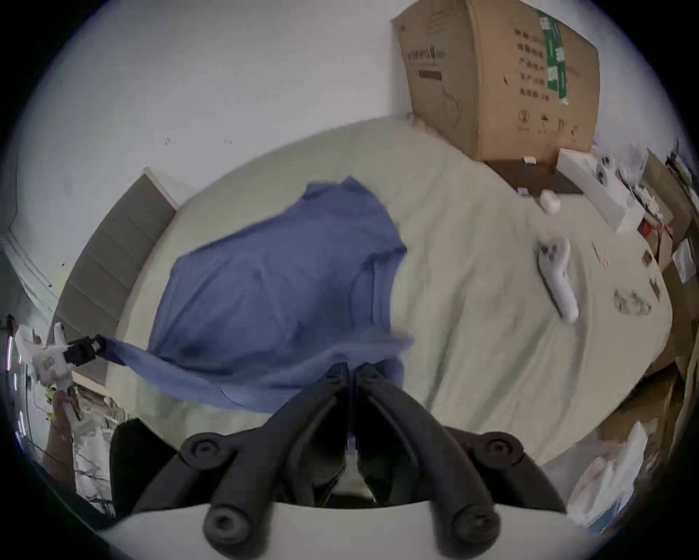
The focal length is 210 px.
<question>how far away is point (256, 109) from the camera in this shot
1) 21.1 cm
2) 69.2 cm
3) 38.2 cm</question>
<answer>2</answer>
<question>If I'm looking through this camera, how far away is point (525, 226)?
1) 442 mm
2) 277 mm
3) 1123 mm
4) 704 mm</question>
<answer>2</answer>
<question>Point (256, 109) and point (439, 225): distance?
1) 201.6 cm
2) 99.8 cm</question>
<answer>2</answer>
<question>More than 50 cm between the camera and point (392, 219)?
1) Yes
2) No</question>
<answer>2</answer>
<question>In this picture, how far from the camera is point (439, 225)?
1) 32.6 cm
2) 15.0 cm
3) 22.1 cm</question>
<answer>1</answer>
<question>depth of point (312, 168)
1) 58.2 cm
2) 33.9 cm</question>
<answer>1</answer>
